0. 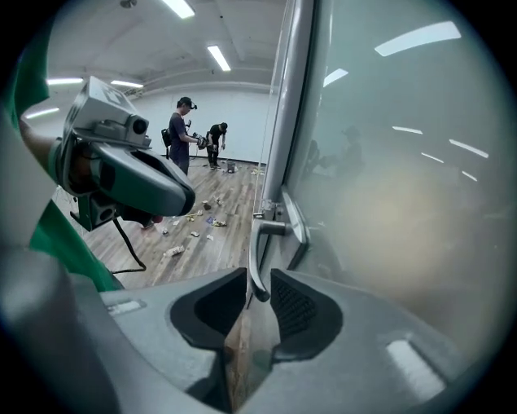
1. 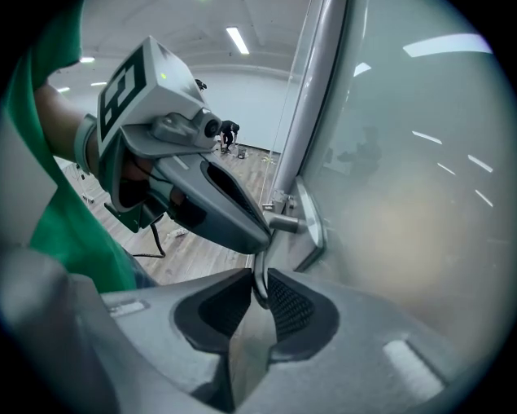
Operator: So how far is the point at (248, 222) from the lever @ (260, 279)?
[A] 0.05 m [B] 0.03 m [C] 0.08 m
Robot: [A] 0.05 m
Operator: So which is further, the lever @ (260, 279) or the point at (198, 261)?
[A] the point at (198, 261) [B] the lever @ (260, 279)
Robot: [A] the point at (198, 261)
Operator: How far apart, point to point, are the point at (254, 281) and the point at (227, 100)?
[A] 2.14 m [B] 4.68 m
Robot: [B] 4.68 m
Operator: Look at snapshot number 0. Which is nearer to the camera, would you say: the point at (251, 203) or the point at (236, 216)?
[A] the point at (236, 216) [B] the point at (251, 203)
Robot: [A] the point at (236, 216)
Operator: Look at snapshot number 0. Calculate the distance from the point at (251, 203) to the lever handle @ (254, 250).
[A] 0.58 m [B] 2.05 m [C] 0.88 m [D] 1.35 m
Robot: [B] 2.05 m
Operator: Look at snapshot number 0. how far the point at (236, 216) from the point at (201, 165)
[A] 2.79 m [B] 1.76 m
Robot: [A] 2.79 m
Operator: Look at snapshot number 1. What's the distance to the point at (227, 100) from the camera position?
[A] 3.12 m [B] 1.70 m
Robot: [A] 3.12 m
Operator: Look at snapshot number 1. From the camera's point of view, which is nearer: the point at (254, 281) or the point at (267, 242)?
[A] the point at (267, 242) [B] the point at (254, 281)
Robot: [B] the point at (254, 281)
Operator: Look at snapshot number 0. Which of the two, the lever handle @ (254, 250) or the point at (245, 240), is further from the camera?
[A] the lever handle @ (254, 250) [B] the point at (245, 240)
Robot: [B] the point at (245, 240)
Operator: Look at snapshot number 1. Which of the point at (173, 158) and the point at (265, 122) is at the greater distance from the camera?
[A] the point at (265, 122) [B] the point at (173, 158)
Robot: [A] the point at (265, 122)
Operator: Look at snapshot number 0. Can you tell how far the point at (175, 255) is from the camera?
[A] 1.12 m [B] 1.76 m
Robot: [A] 1.12 m
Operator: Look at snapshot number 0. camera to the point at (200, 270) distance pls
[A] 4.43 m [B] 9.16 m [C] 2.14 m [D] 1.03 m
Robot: [D] 1.03 m
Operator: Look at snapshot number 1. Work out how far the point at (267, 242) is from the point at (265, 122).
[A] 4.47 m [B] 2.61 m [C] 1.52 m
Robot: [A] 4.47 m
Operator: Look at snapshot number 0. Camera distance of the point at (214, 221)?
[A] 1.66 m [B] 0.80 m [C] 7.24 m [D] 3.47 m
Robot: [A] 1.66 m
